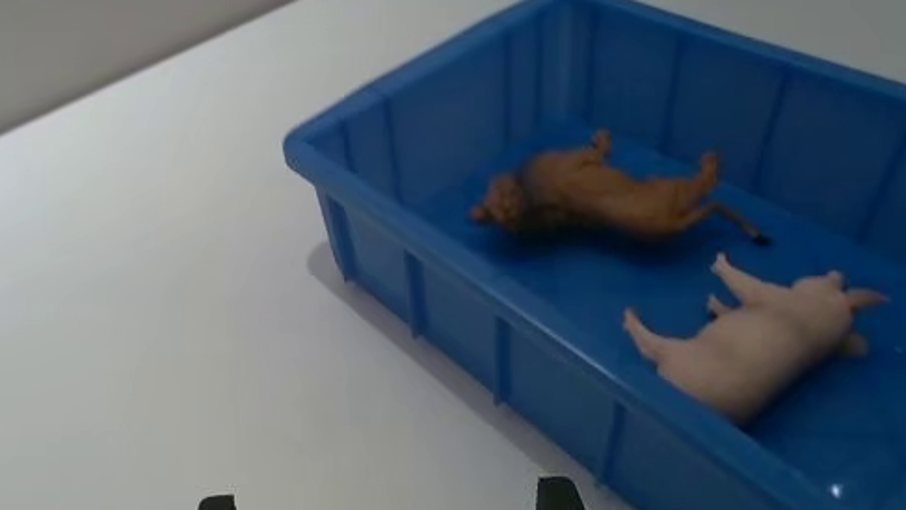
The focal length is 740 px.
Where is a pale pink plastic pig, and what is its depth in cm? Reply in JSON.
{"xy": [763, 341], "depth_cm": 24.7}
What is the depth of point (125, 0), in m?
0.487
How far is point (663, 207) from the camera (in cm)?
29.4
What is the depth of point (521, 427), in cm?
27.5
